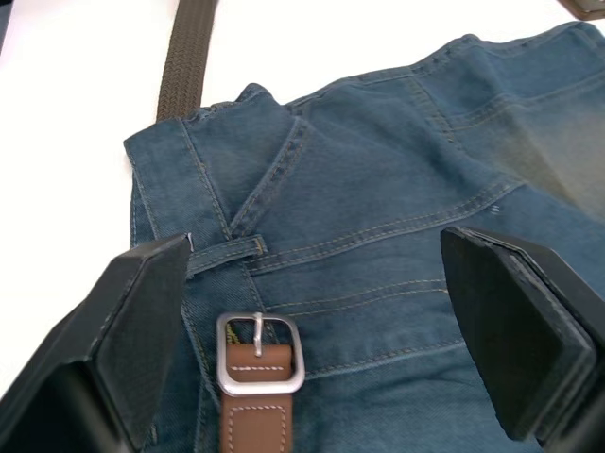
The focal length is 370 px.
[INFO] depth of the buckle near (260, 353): 5.9 in.
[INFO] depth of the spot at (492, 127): 10.9 in.
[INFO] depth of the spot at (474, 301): 3.2 in.
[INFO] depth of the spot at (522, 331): 2.5 in.
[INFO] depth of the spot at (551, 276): 2.6 in.
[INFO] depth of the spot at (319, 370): 6.7 in.
